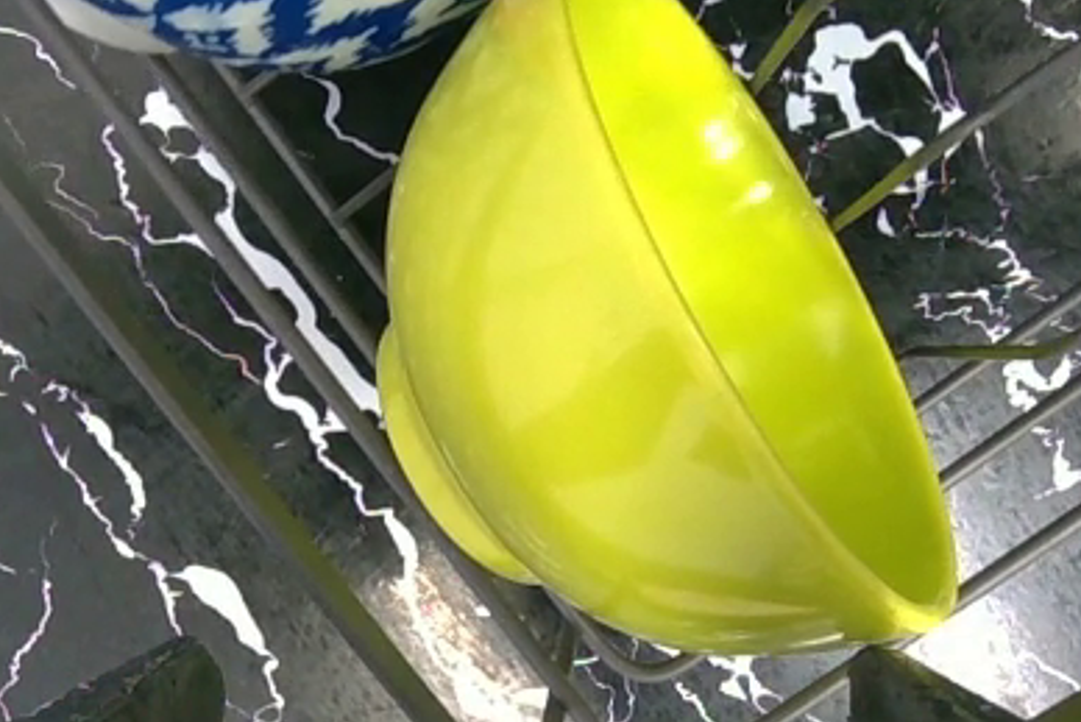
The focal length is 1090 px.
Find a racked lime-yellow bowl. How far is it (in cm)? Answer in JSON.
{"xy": [661, 319], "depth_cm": 11.3}
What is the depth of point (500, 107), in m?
0.125
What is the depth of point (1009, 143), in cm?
23.6
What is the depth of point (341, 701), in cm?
25.9
